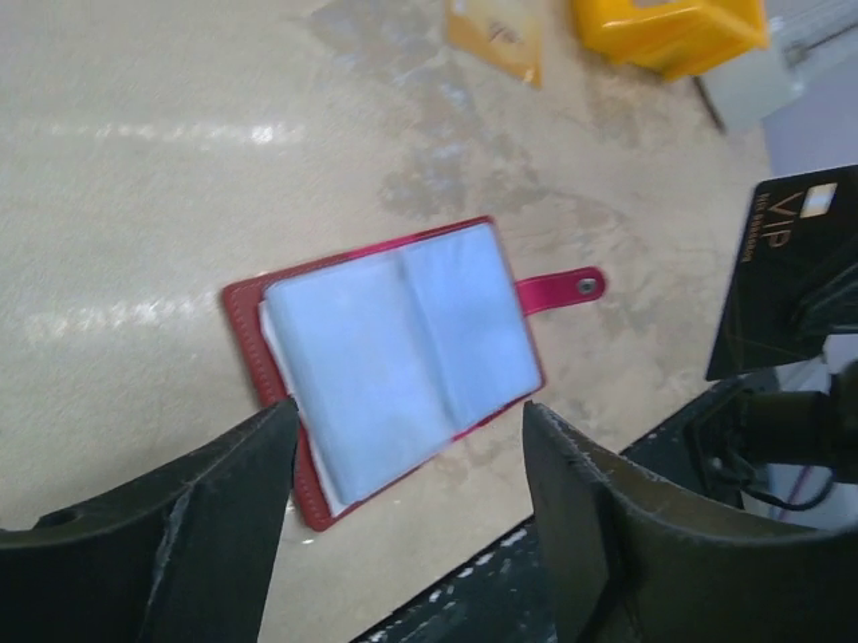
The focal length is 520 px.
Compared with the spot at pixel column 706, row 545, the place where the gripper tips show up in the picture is higher.
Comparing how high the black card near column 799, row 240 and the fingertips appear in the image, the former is higher.
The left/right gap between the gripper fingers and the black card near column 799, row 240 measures 13.5 cm right.
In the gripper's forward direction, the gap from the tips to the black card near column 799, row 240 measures 6.1 cm.
